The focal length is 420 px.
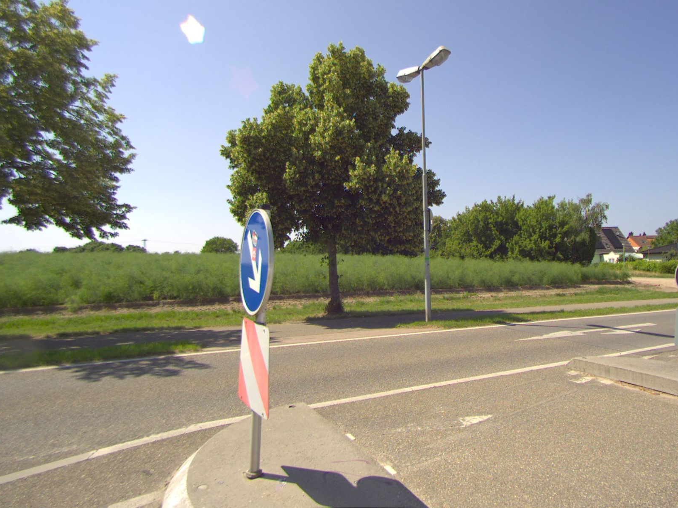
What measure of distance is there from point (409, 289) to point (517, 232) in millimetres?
55382

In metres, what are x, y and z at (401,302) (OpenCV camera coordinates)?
(2.81, 2.07, 18.54)

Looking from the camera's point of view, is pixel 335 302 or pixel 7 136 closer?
pixel 7 136

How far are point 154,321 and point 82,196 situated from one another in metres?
4.29

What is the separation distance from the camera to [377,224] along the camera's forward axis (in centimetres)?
1181

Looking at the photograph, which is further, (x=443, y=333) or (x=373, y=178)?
(x=373, y=178)

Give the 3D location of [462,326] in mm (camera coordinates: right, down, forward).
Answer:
(2696, 1506, 8893)

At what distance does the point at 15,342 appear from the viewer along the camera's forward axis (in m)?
9.17

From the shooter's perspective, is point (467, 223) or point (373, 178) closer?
point (373, 178)

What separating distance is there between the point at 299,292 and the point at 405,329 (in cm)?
1184

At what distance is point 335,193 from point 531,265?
2119 centimetres

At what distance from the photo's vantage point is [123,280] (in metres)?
17.3

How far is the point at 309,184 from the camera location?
39.7 feet

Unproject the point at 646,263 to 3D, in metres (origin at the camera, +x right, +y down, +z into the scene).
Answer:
(39.24, 1.17, 50.54)

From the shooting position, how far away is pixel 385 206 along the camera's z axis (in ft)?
37.2

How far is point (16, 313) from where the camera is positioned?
15.0m

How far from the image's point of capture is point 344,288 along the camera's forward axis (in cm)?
2087

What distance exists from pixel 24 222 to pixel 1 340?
9.06ft

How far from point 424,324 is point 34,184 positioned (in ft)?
27.3

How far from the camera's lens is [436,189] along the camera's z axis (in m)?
14.9

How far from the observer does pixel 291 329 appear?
1018 centimetres

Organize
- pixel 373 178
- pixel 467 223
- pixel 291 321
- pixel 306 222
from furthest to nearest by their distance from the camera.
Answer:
pixel 467 223 > pixel 306 222 > pixel 291 321 > pixel 373 178

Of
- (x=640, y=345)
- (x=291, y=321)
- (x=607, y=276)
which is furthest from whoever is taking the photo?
(x=607, y=276)
